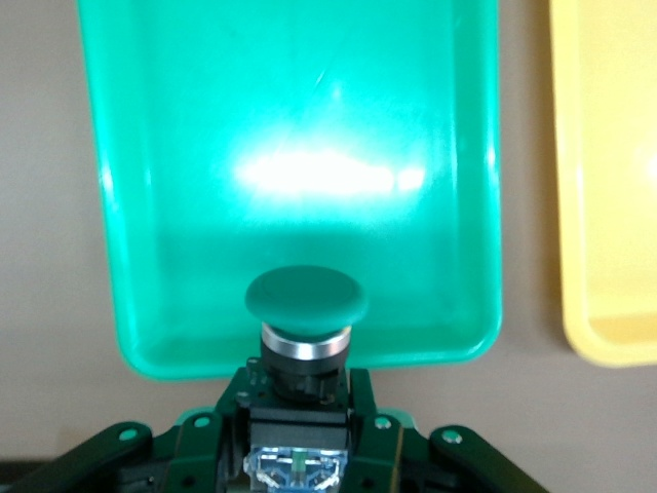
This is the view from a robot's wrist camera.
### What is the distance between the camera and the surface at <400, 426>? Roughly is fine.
0.12 m

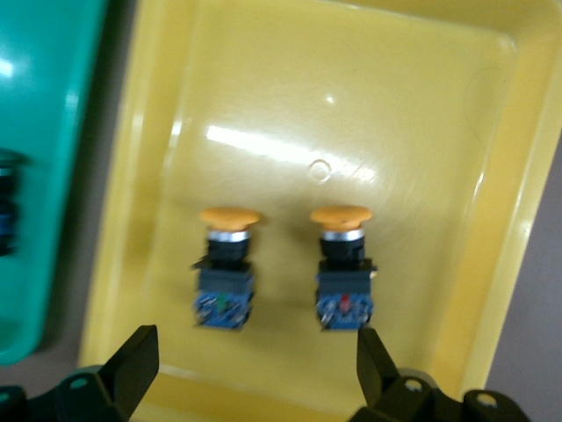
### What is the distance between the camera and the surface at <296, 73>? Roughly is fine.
0.23 m

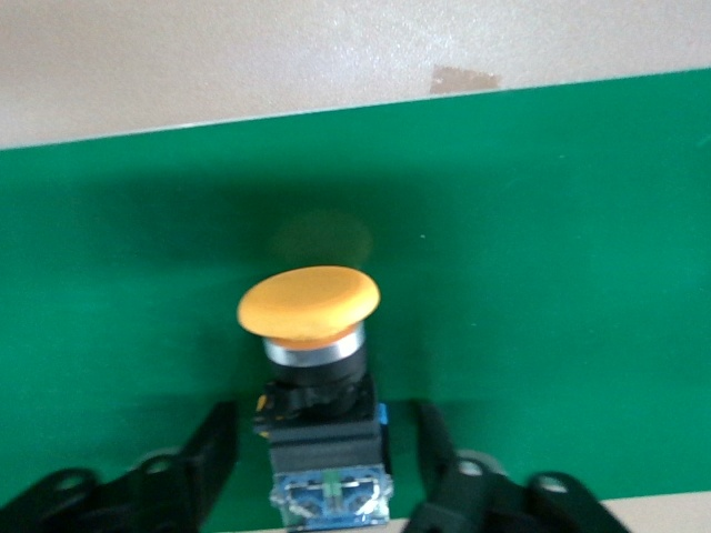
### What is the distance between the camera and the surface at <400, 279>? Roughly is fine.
0.13 m

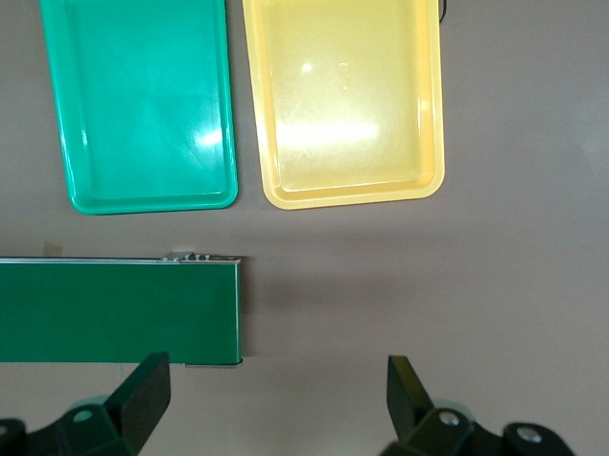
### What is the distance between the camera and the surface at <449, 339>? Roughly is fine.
0.60 m

